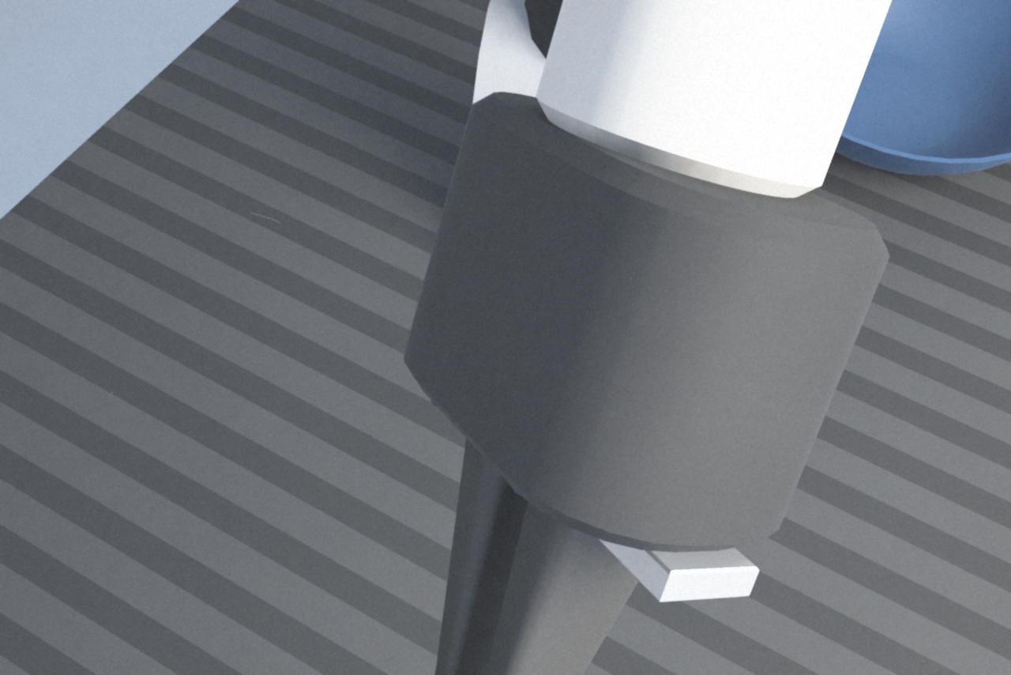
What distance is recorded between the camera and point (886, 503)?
49.5cm

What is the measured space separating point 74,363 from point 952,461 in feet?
1.35

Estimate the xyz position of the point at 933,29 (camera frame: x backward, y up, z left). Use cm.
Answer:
(-65.4, 18.1, -25.3)

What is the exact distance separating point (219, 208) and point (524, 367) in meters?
0.43

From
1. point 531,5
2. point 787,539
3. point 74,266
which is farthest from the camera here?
point 74,266

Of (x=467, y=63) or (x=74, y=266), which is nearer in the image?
(x=74, y=266)

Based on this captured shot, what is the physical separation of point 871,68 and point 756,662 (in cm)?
36.6

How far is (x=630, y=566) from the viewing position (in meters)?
0.18

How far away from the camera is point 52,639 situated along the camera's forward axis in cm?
45.0

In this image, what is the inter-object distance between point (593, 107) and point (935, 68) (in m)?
0.54

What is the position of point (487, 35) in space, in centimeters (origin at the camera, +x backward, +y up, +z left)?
(-46.6, 12.7, 0.7)

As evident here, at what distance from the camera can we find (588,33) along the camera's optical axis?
0.18 metres

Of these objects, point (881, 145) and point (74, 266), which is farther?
point (881, 145)

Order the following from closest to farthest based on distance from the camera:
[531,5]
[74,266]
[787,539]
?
[531,5] < [787,539] < [74,266]

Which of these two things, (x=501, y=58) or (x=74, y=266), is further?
(x=74, y=266)

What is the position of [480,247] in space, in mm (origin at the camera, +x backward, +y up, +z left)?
(-198, 16, 4)

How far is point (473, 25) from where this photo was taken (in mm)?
664

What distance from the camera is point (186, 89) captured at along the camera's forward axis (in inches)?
24.68

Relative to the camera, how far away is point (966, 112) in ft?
2.06

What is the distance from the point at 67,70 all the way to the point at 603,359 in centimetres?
166.0

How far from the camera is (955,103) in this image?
633 millimetres

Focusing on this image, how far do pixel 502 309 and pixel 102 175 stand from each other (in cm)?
46.0

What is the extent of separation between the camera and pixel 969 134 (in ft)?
2.02
